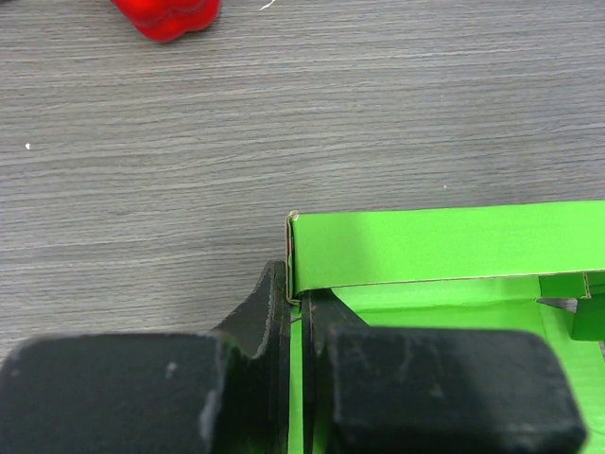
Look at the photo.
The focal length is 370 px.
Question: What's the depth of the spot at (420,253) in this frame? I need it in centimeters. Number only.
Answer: 10.4

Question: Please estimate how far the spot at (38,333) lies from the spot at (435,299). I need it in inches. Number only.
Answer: 7.4

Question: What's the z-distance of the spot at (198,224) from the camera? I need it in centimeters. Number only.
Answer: 18.5

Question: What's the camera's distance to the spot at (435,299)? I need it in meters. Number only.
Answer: 0.178

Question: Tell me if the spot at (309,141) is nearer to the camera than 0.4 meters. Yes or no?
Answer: yes

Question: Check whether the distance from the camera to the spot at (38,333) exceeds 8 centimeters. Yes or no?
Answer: yes

